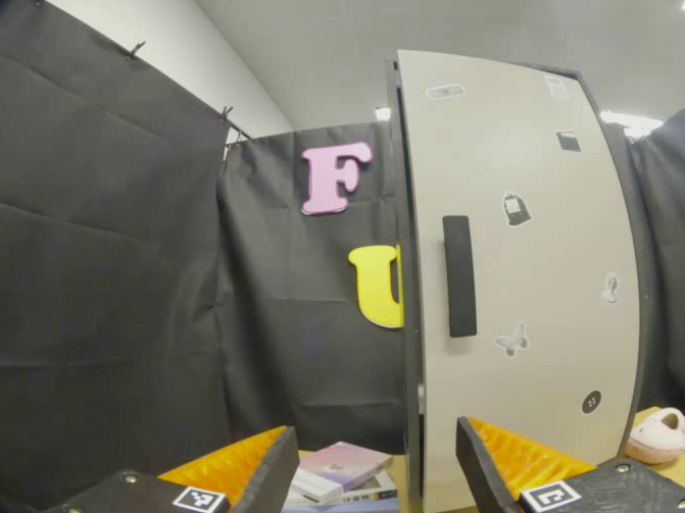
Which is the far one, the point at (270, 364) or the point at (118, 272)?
The point at (270, 364).
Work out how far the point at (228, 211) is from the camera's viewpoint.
1270 millimetres.
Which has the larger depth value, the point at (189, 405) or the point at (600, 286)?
The point at (189, 405).
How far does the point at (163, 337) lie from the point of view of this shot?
872 millimetres.
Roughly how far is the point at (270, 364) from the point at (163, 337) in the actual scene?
383 millimetres.
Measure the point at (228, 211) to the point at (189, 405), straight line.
849 millimetres.
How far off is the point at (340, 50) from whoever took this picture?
2154 millimetres.
